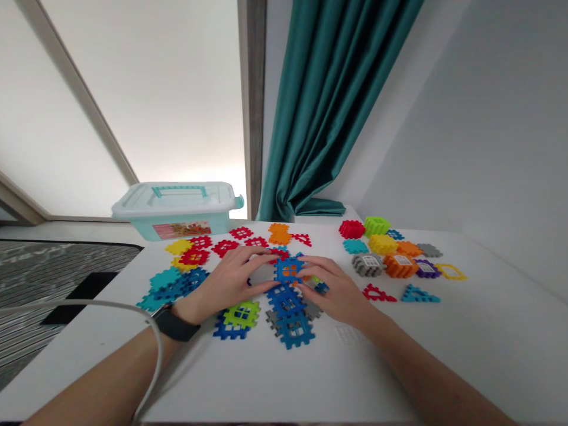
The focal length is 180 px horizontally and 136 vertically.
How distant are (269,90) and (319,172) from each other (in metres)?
0.51

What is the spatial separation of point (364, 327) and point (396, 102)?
1.13 meters

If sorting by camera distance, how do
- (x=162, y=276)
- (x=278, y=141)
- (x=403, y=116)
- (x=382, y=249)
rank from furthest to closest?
(x=403, y=116) → (x=278, y=141) → (x=382, y=249) → (x=162, y=276)

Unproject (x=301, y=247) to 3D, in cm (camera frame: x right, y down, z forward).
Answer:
(4.4, 11.9, 47.4)

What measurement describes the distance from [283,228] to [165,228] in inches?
11.39

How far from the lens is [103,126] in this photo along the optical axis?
2.935 feet

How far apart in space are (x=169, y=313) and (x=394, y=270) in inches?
16.51

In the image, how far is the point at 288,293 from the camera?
1.132 feet

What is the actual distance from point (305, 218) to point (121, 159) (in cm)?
112.3

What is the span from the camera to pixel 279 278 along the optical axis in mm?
314

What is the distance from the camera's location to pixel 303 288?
298 mm

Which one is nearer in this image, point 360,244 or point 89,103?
point 360,244

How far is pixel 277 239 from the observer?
0.48 metres

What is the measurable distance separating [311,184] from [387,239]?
648 millimetres

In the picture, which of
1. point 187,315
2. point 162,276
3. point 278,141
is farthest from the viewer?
point 278,141

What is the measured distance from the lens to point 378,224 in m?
0.50

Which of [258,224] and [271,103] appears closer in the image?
[258,224]

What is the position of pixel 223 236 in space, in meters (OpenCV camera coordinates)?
(-0.159, 0.082, 0.486)

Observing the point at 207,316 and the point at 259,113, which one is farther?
the point at 259,113

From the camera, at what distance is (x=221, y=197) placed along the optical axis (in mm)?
453

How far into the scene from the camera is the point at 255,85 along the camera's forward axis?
29.42 inches

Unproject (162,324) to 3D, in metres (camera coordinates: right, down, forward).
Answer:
(-0.149, 0.181, 0.226)

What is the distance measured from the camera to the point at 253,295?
0.971ft
